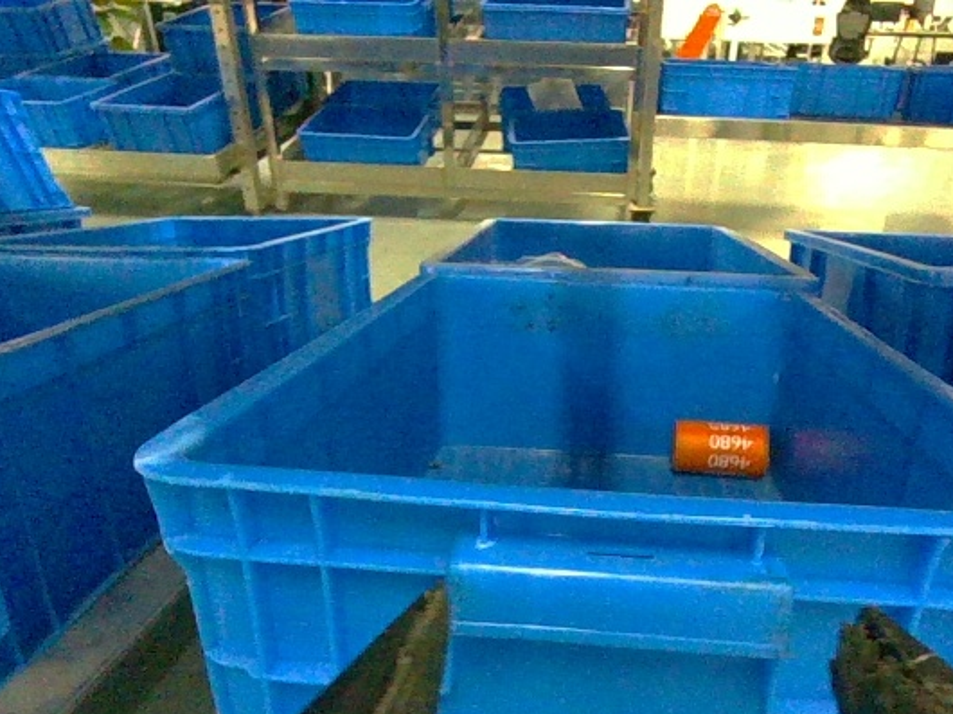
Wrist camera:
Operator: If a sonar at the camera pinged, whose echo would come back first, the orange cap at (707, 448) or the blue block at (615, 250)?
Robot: the orange cap
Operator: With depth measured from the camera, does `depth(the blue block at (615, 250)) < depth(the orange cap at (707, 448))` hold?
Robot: no
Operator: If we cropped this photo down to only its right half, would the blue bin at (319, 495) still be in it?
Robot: no
